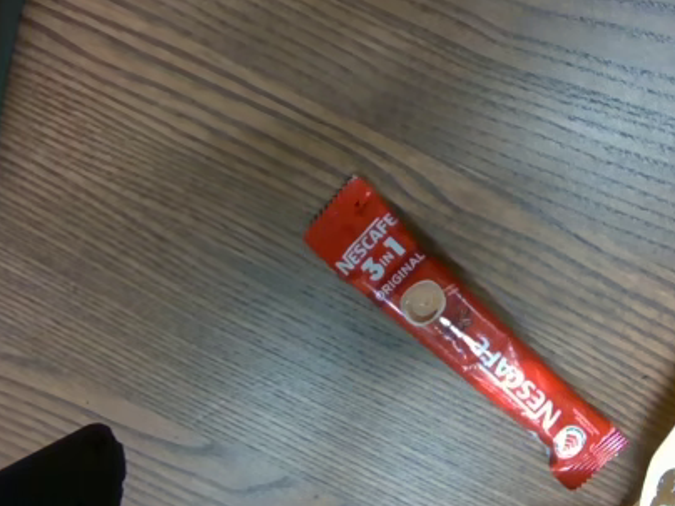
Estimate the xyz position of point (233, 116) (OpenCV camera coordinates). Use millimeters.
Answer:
(-39, -53, 217)

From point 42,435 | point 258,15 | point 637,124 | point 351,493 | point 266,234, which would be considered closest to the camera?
point 637,124

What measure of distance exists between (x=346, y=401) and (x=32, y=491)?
0.172m

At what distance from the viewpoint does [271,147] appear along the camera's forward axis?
0.217 metres

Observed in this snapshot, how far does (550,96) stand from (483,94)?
0.024 metres

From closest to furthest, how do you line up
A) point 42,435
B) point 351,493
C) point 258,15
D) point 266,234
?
1. point 258,15
2. point 266,234
3. point 351,493
4. point 42,435

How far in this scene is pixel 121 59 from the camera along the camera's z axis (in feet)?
0.725

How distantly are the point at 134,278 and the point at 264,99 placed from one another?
0.097m

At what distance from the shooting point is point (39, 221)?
0.248m

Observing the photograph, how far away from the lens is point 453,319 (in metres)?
0.208

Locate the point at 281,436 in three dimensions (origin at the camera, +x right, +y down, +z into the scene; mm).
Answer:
(-25, 84, 251)

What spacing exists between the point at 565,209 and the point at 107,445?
170mm

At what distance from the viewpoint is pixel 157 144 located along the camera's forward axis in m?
0.227

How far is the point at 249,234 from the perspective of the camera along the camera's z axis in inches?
8.99

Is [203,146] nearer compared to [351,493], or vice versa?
[203,146]

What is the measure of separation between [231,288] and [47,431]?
12.7 centimetres

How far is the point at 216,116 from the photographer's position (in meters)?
0.219

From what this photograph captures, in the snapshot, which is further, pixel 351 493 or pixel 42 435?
pixel 42 435

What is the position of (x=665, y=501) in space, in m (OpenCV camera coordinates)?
(0.135, 0.103, 0.204)

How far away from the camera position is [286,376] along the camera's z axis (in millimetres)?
242

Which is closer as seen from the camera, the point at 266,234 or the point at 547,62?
the point at 547,62

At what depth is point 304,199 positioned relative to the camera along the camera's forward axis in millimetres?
220

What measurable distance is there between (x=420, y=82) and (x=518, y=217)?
6.3 cm
